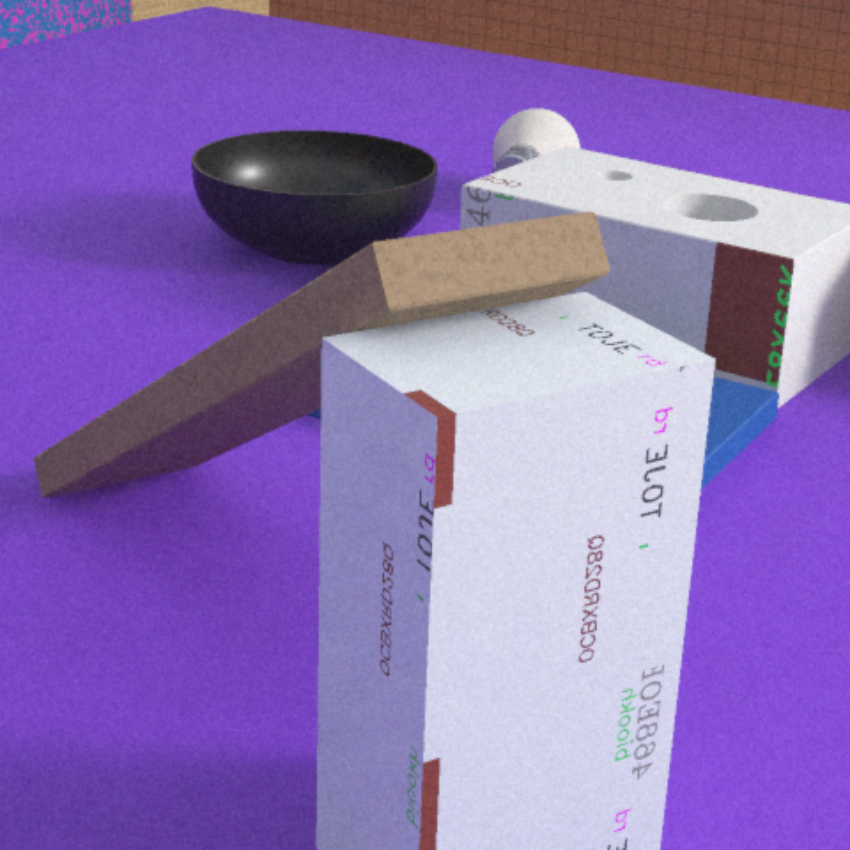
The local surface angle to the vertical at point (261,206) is 5 degrees.
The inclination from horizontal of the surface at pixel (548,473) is 90 degrees.
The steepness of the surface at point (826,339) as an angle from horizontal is 90 degrees.
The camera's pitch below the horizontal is 24 degrees.
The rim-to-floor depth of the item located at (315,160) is 1.1 inches.
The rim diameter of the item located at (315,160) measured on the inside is 3.3 inches.
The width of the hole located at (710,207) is 1.1 inches.
